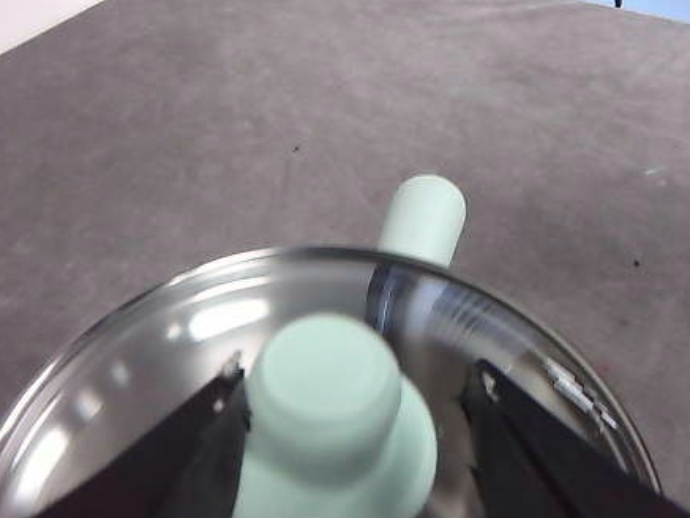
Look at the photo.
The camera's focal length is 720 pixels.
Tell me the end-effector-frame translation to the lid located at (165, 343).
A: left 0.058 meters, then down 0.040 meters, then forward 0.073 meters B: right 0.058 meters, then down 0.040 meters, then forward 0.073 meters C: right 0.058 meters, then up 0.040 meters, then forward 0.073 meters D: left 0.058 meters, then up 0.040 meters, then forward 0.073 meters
A: left 0.058 meters, then down 0.040 meters, then forward 0.073 meters
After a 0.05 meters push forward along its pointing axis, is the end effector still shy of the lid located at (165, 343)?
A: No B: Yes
B: Yes
